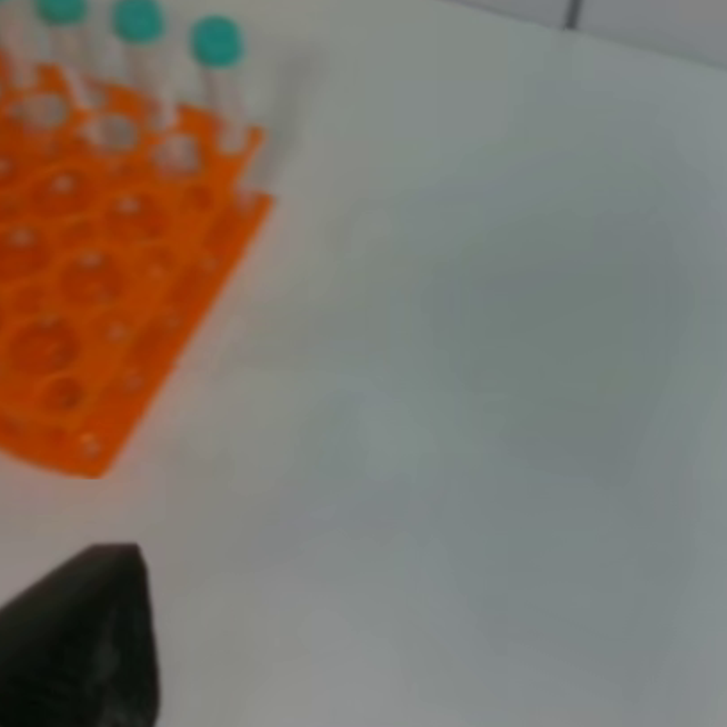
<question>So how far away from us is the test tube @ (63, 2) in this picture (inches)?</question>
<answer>The test tube @ (63, 2) sits about 17.9 inches away.</answer>
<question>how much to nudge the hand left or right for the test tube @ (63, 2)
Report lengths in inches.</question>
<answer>Maybe 6.9 inches to the left.</answer>
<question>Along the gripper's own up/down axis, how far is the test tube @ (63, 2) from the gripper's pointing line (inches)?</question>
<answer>Go 1.1 inches up.</answer>
